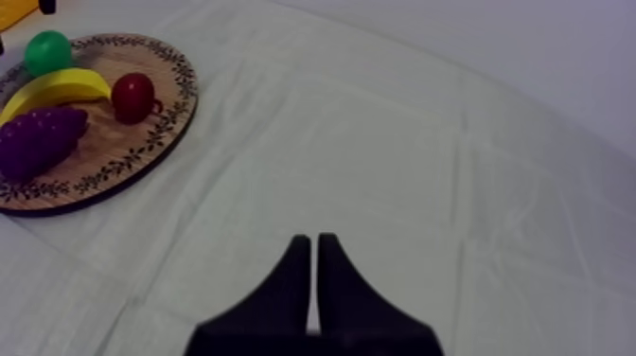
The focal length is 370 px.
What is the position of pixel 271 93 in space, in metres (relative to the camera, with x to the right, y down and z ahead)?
(-0.069, -0.104, 0.433)

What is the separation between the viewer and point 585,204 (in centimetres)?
43.2

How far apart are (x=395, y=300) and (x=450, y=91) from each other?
361mm

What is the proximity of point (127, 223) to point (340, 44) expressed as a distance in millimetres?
407

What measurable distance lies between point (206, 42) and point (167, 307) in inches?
15.11

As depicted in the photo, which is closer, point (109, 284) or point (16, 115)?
point (109, 284)

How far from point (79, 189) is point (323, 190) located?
233mm

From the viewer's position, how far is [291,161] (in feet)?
1.207

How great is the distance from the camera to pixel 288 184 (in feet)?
1.143

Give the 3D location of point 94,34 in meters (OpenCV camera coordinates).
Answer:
(-0.366, -0.226, 0.457)

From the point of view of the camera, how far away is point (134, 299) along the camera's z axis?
0.240 metres

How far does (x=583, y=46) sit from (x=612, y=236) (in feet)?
1.117

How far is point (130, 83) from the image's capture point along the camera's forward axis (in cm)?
33.2

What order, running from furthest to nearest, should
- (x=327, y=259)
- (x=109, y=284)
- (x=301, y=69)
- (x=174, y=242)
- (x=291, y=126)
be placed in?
1. (x=301, y=69)
2. (x=291, y=126)
3. (x=174, y=242)
4. (x=109, y=284)
5. (x=327, y=259)

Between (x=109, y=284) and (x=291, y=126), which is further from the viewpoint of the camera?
(x=291, y=126)

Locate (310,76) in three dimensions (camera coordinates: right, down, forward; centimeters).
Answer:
(-2.3, -13.6, 47.2)

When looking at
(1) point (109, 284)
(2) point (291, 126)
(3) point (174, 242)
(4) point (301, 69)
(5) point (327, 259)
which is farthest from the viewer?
(4) point (301, 69)

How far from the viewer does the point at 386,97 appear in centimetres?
47.8

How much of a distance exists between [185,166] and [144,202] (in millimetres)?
56

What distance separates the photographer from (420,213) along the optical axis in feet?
1.170

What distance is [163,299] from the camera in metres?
0.247

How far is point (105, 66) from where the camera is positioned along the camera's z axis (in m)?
0.406
